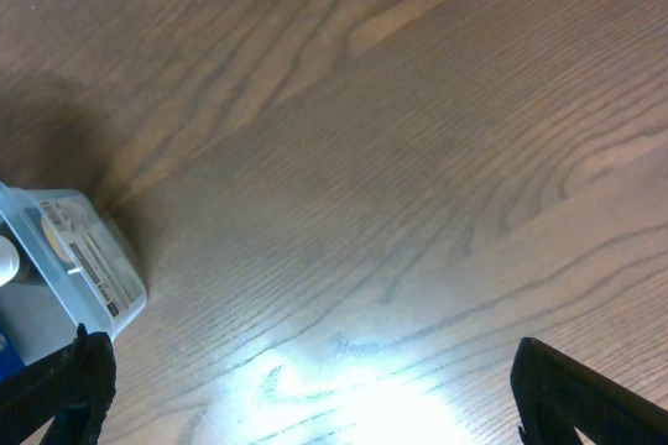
Operator check: the container located at (89, 292) left or right of TCP? left
After going 7 cm forward, am I still short of the container located at (89, 292)? yes
